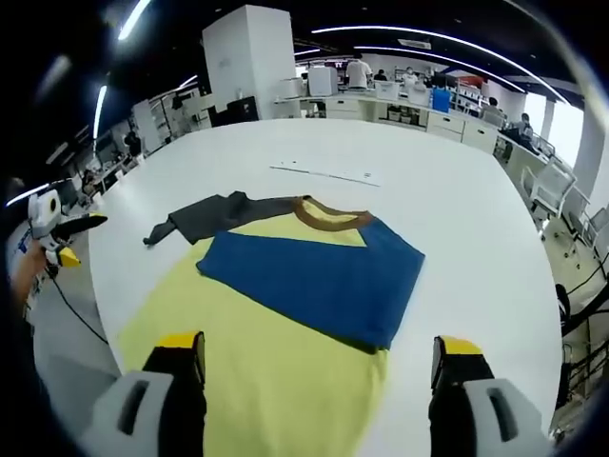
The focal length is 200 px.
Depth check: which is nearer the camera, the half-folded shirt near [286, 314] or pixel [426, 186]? The half-folded shirt near [286, 314]
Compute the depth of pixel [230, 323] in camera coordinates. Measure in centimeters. 21.2 cm
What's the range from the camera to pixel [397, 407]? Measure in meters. 0.132 m
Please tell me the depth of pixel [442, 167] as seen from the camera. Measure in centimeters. 45.3 cm
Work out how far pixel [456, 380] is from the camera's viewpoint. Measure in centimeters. 4.8 cm
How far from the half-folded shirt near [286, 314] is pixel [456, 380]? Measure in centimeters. 19.1 cm
